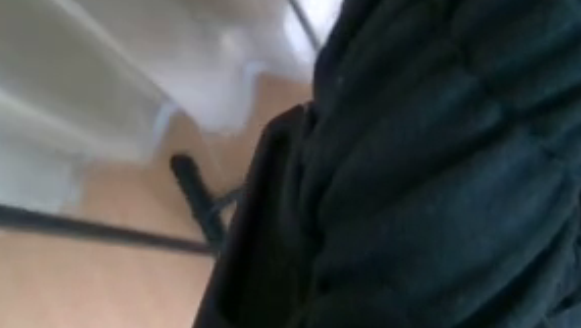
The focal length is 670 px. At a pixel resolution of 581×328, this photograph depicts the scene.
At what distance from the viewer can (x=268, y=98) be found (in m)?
1.324

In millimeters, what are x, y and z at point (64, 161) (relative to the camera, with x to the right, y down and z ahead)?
(-431, -3, 1261)

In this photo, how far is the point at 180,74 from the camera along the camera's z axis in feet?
3.432

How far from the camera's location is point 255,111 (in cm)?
132.5

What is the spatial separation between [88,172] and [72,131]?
0.307m

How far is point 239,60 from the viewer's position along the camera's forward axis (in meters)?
1.224

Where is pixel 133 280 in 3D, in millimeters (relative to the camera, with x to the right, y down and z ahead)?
(-312, 230, 1316)

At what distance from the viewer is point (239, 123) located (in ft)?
4.321

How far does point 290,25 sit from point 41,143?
0.473 m

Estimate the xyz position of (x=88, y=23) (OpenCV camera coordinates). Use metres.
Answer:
(-0.247, -0.171, 0.808)

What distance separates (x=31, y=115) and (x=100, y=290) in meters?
0.467

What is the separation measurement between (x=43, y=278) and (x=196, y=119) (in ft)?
1.577

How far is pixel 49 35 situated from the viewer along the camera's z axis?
0.855 m

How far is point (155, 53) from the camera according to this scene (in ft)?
3.119

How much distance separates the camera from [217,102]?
1204 millimetres

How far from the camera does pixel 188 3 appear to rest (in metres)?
0.988
